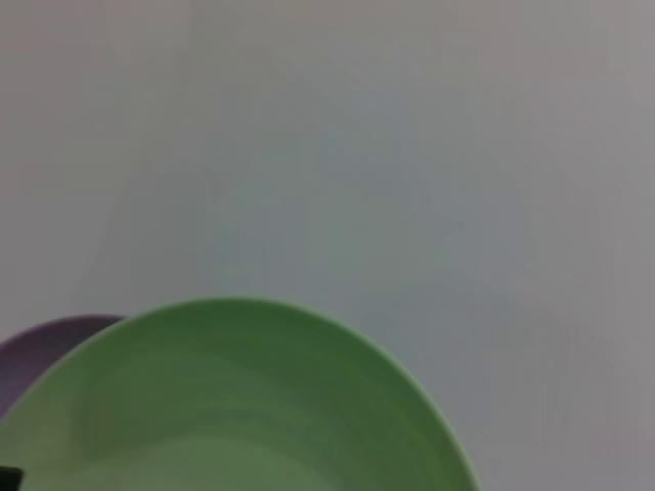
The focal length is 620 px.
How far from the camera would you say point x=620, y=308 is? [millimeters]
Around 533 millimeters
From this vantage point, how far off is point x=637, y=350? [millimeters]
Around 522 millimeters
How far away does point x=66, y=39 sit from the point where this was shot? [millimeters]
Around 676 millimeters
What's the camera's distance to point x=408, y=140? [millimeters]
Around 604 millimeters
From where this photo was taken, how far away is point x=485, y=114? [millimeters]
Around 599 millimeters
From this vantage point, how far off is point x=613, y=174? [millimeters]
Around 563 millimeters
